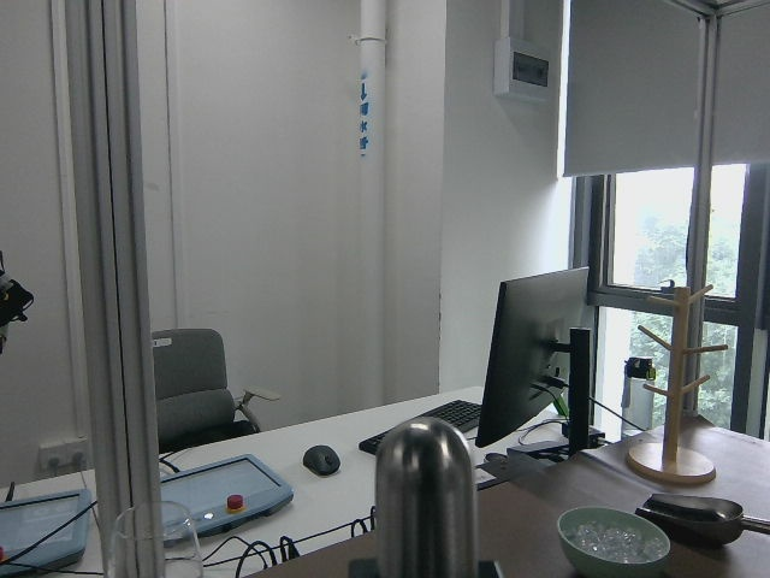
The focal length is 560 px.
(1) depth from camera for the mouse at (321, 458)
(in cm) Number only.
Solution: 125.9
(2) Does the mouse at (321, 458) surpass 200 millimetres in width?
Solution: No.
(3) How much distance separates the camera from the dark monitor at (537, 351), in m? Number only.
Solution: 1.169
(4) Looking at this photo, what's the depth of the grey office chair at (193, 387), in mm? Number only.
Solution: 2215
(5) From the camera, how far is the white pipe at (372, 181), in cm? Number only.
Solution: 277.5
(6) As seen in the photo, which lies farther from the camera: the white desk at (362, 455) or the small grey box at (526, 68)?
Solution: small grey box
